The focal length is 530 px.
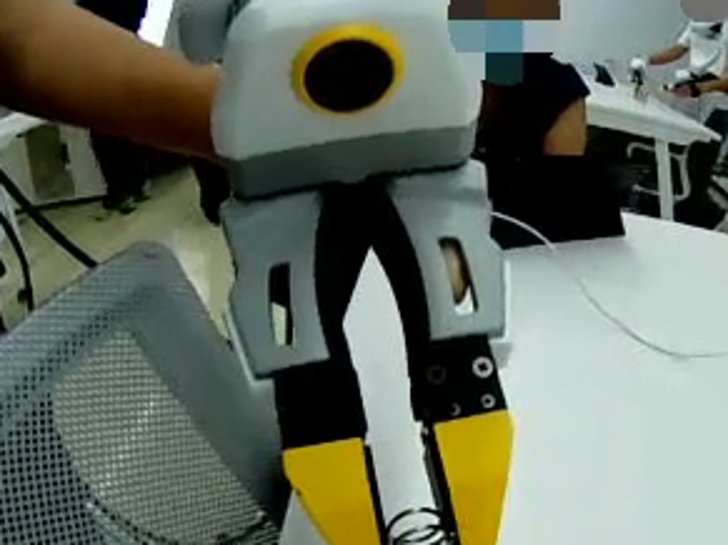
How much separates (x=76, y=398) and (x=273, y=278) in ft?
0.457

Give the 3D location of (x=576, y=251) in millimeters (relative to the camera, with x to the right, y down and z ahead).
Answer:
(252, -34, 602)

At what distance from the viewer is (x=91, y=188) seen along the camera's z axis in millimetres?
3431

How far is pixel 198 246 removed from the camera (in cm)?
254.1

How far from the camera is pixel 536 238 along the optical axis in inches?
23.95

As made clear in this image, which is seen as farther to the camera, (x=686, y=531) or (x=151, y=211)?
(x=151, y=211)

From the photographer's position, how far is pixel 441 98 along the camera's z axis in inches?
5.64

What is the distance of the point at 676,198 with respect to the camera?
84.85 inches

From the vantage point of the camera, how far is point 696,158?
85.02 inches

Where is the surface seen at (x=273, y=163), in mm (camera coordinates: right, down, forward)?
(-27, -33, 154)

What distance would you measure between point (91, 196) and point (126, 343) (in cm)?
372.9

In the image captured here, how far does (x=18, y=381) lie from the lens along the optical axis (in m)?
0.195

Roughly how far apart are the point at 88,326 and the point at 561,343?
365 mm

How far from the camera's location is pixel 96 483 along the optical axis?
0.224 meters

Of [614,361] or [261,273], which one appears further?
[614,361]

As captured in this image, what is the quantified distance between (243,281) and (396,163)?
57 millimetres

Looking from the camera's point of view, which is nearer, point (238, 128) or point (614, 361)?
point (238, 128)

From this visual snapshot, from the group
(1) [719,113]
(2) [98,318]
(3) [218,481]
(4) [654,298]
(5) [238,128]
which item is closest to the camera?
(5) [238,128]

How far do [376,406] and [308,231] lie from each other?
230mm

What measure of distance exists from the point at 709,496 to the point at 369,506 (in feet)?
0.933

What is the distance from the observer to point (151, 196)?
333.9 cm

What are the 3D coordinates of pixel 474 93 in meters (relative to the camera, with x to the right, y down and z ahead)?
(0.029, -0.054, 0.147)

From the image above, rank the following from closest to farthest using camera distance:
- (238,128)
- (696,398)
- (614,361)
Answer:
1. (238,128)
2. (696,398)
3. (614,361)
